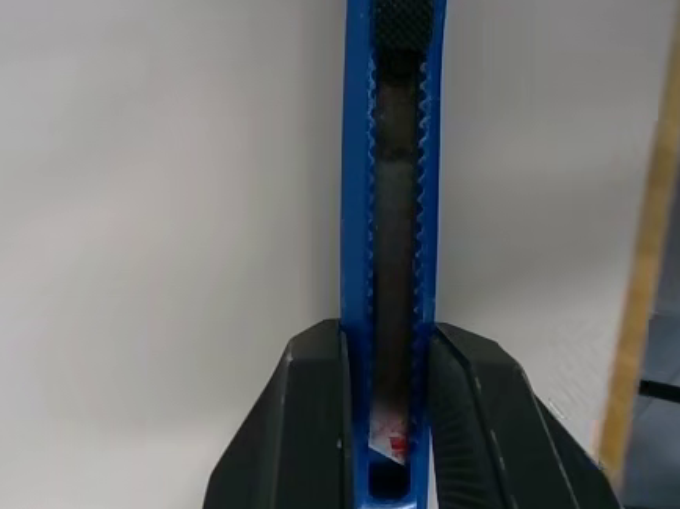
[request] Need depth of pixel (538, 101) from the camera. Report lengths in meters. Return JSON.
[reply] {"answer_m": 0.102}
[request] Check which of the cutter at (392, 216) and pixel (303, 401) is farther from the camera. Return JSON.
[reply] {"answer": "cutter at (392, 216)"}
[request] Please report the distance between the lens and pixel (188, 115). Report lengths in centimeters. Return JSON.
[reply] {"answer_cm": 10.3}
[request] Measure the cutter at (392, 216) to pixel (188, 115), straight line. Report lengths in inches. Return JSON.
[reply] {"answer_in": 1.5}
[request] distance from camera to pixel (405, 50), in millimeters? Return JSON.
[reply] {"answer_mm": 89}
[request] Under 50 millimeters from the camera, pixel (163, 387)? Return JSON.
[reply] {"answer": false}
